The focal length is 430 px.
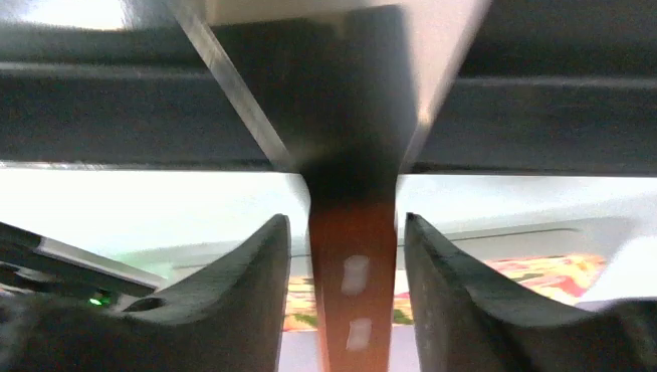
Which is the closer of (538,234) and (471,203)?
(471,203)

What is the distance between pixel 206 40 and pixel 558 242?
0.716 ft

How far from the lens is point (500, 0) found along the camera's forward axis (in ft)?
0.325

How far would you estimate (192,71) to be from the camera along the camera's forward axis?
0.410 ft

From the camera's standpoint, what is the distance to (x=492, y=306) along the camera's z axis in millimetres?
72

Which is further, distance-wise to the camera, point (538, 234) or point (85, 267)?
point (85, 267)

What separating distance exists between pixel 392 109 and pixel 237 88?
44 mm

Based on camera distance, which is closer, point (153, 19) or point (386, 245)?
point (153, 19)

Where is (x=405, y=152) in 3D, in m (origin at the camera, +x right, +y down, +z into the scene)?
(0.023, -0.010, 0.125)

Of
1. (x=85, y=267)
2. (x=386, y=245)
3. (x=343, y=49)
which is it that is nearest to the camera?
(x=343, y=49)

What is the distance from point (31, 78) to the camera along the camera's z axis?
126 millimetres

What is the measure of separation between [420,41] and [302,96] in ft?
0.112

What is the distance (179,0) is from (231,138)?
0.126 ft

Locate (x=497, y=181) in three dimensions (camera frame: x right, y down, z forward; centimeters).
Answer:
(7.4, -0.2, 18.6)

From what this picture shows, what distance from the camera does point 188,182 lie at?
7.58 inches

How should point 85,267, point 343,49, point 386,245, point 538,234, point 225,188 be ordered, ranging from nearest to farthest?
1. point 343,49
2. point 386,245
3. point 225,188
4. point 538,234
5. point 85,267

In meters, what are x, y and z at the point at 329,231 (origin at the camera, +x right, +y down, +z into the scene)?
(0.000, 0.013, 0.127)

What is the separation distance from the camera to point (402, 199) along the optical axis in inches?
8.08

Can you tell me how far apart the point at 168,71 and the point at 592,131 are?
12.5cm

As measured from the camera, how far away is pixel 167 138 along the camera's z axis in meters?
0.124

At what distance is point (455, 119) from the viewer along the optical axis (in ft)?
0.407

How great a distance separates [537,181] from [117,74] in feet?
0.547

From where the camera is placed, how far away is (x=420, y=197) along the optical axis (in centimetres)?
20.2
